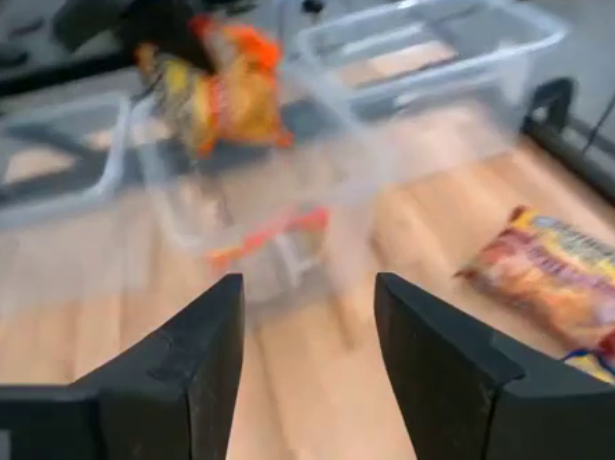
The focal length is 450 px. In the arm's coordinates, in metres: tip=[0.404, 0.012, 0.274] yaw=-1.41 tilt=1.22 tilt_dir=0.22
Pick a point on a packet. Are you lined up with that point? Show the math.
Packet: at (576, 285)
Spot straight below the gripper: below the image
Offset right in the image ~ 0.205 m
Offset up in the image ~ 0.170 m
Image right, in the arm's axes = (cos(yaw), sin(yaw)) = (cos(-1.41), sin(-1.41)) = (0.160, -0.987)
Image up, in the arm's axes = (-sin(yaw), cos(yaw)) = (0.987, 0.160)
Move = offset right * image right + offset up * image up = 0.205 * (0.160, -0.987) + 0.170 * (0.987, 0.160) = (0.201, -0.175) m
New position = tip + move = (0.404, 0.012) + (0.201, -0.175) = (0.605, -0.163) m
Distance to move = sqrt(0.201**2 + (-0.175)**2) = 0.267 m
Lined up (within 0.02 m)? 0.267 >= 0.02, so no
